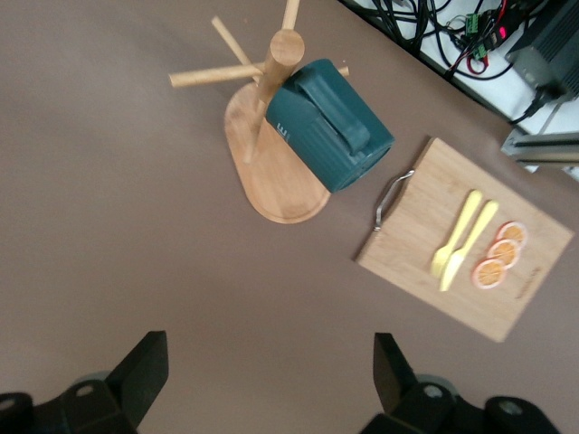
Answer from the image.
Based on this photo, what's the distance between the point at (362,224) and the point at (363,344)? Give it in centimeters. Answer: 21.8 centimetres
How far does the camera sit from the point at (223,172)? Give it in centimeters. Answer: 53.3 centimetres
Tell me which of the point at (292,414) and the point at (390,407) sits nearer to the lens. Answer: The point at (390,407)
how far away is the point at (390,407) from the point at (292,414)
Give it in centimeters. Answer: 58.0 centimetres
What's the depth of the point at (363,344) in this frame? Give it in centimeters. Answer: 62.1 centimetres
